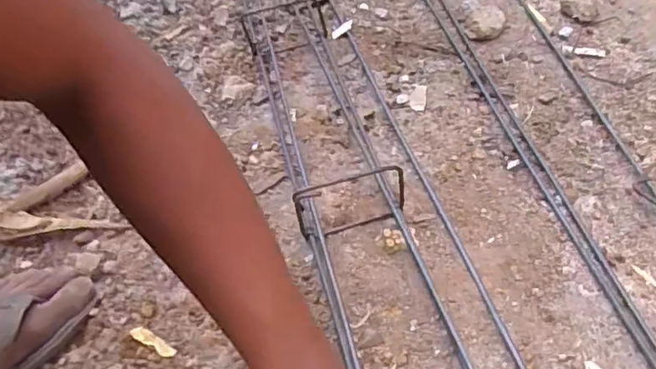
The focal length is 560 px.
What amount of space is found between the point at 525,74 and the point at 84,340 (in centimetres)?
63.6

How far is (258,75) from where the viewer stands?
0.88 m

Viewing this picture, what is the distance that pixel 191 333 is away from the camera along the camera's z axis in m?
0.56

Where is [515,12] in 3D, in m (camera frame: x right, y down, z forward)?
(0.300, -0.274, 0.874)

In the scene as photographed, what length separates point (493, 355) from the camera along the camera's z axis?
0.48 meters

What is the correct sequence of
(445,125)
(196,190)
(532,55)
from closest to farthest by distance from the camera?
(196,190), (445,125), (532,55)

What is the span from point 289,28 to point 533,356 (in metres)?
0.70

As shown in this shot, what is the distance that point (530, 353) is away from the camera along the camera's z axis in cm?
47.8

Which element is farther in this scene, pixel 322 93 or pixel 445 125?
pixel 322 93

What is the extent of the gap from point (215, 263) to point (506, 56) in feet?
2.03

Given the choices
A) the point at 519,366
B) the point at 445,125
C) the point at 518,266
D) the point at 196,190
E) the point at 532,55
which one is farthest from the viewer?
the point at 532,55

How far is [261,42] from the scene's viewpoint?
3.032ft

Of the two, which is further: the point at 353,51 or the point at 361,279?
the point at 353,51

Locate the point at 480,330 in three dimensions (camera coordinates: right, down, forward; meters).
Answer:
(0.144, 0.137, 0.502)

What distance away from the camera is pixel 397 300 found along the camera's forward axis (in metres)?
0.53

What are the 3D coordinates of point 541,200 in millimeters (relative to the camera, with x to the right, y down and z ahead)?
(240, 17, 599)

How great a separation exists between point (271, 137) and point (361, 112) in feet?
0.41

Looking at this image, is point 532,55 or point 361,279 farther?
point 532,55

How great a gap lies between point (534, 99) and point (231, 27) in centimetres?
51.7

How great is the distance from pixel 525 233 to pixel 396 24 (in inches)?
18.57

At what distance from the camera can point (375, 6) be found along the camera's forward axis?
37.85 inches

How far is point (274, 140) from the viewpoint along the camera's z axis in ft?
2.46

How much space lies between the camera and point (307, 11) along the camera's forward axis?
0.98 m
